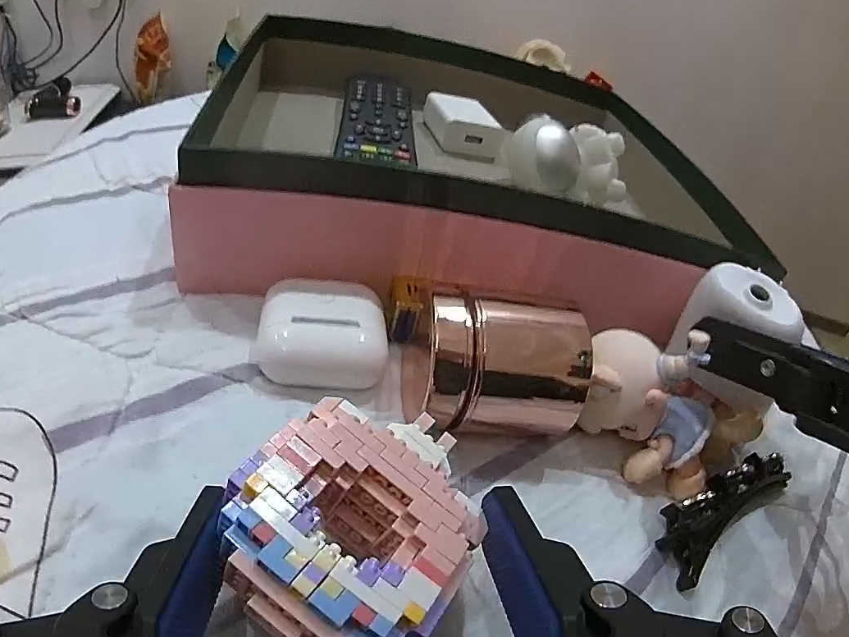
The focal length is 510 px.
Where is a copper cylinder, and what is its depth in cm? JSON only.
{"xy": [486, 364], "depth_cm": 13.8}
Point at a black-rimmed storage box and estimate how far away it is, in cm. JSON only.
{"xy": [263, 202], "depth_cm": 15.8}
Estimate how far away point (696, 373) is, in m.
0.145
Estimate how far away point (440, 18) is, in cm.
92.1
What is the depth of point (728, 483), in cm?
15.2
